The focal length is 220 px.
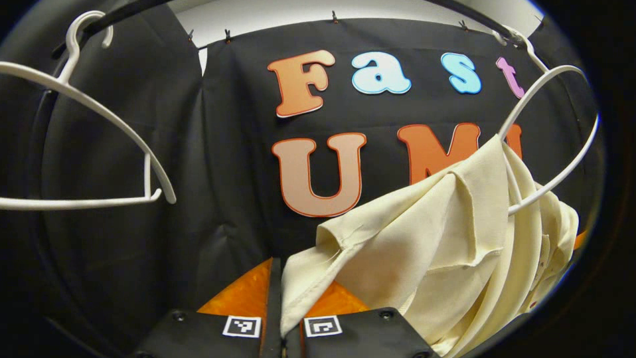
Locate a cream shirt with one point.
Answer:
[442,245]

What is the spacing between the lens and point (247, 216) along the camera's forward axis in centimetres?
72.9

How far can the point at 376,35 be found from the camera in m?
0.68

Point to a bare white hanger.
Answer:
[77, 138]

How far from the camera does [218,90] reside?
0.73 meters

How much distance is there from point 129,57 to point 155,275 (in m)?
0.68

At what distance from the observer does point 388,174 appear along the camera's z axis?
0.65 metres

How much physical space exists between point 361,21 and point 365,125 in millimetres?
608

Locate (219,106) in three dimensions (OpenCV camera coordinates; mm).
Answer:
(-380, -321, 721)

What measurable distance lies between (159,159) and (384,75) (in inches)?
31.72

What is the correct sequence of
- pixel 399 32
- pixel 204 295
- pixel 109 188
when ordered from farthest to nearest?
pixel 399 32 → pixel 204 295 → pixel 109 188

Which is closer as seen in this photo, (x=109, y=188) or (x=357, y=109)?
(x=109, y=188)

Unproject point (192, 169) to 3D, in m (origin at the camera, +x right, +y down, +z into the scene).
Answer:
(-0.409, -0.028, 0.608)

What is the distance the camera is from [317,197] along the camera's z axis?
0.69m

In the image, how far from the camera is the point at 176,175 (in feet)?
1.78

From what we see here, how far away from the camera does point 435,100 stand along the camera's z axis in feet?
2.06

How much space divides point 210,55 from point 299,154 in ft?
2.40

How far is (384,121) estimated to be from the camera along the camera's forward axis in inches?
25.60

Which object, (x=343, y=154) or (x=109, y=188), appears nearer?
(x=109, y=188)
